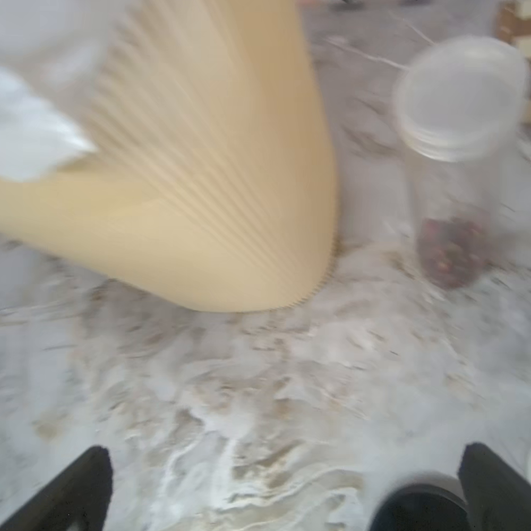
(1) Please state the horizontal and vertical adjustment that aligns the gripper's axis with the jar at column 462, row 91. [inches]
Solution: 3.1 to the right, 3.1 up
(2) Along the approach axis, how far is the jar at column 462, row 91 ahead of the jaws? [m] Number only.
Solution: 0.115
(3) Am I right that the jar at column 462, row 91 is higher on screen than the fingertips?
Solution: yes
